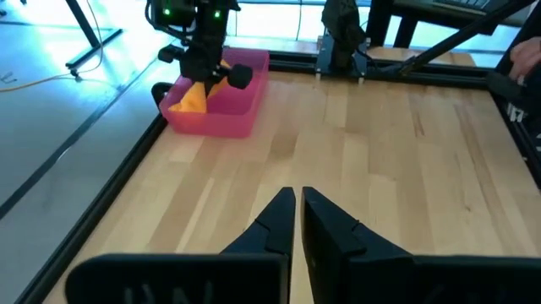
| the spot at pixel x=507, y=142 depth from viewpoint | 0.532 metres |
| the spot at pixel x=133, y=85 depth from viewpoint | 2.260 metres |
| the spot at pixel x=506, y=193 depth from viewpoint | 0.455 metres |
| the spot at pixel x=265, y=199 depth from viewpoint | 0.464 metres |
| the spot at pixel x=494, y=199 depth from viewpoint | 0.448 metres |
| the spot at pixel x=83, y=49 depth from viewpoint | 2.701 metres |
